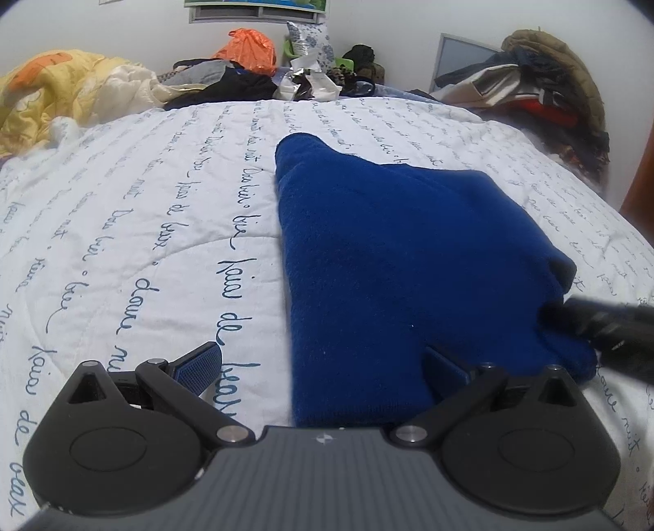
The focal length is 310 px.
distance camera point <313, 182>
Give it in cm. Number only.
22.1
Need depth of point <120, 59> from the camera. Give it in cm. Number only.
58.1
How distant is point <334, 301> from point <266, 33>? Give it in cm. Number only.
254.7
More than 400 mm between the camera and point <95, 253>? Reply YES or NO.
NO
